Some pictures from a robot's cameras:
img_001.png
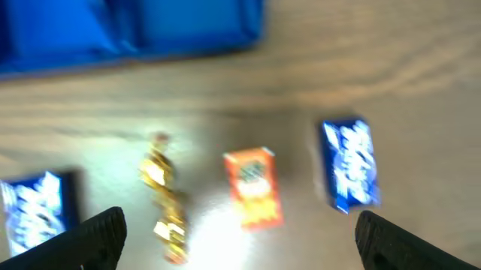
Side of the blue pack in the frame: right.
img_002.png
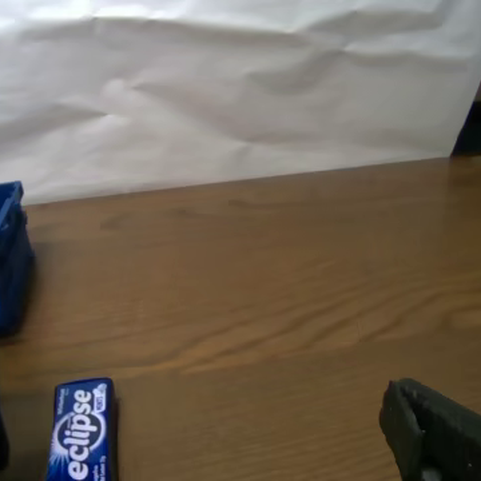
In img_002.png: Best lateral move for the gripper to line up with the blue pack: left.
